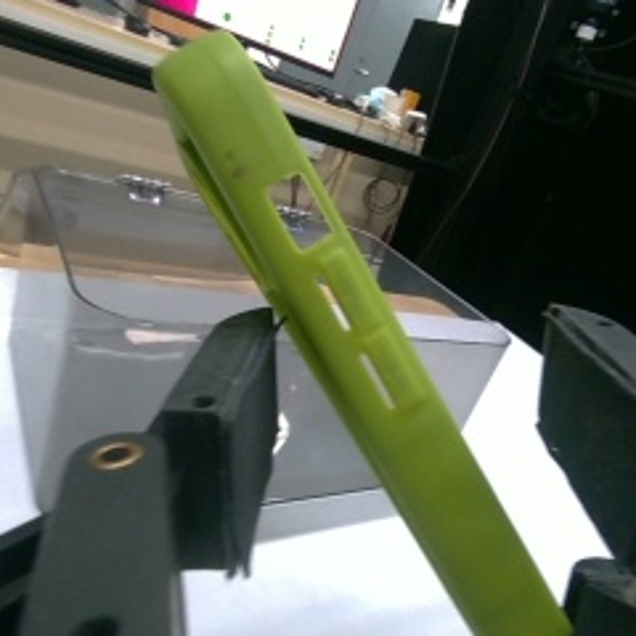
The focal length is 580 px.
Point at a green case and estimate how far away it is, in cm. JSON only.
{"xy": [239, 144], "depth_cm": 8.5}
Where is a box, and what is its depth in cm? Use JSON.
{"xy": [133, 279], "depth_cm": 36.7}
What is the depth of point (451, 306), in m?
0.357
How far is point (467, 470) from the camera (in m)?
0.094
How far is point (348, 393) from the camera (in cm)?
8.9
